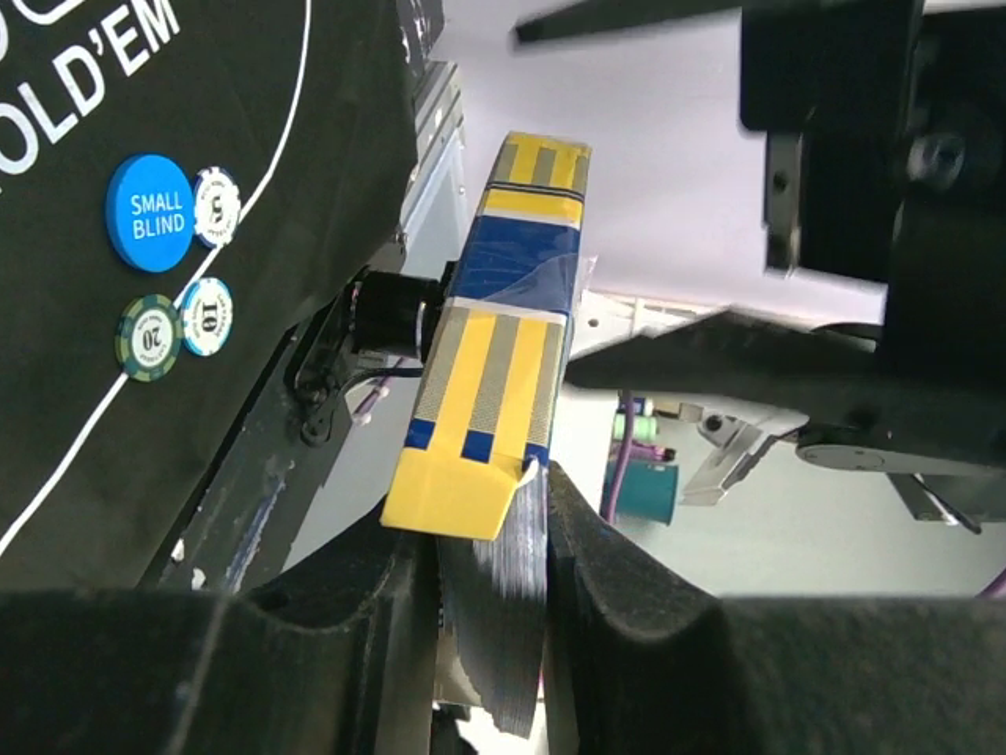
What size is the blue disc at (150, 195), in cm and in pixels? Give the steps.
Physical span ≈ 4.9 cm
Edges: (150, 154), (150, 271)
Apparent span = 271 - 154 = 117 px
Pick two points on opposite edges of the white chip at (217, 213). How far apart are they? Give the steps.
Physical span ≈ 3.8 cm
Edges: (217, 169), (217, 246)
Apparent span = 246 - 169 = 77 px
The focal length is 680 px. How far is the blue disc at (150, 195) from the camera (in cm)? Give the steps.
Distance = focal length * physical span / apparent span = 680 * 4.9 / 117 = 28.5 cm
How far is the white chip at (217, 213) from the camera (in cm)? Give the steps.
Distance = focal length * physical span / apparent span = 680 * 3.8 / 77 = 33.6 cm
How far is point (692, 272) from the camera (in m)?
0.813
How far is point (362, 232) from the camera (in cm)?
51.6
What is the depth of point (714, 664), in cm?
3.2
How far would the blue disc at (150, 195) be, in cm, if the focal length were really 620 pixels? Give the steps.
Distance = focal length * physical span / apparent span = 620 * 4.9 / 117 = 26.0 cm
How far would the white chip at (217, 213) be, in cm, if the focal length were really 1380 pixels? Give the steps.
Distance = focal length * physical span / apparent span = 1380 * 3.8 / 77 = 68.1 cm
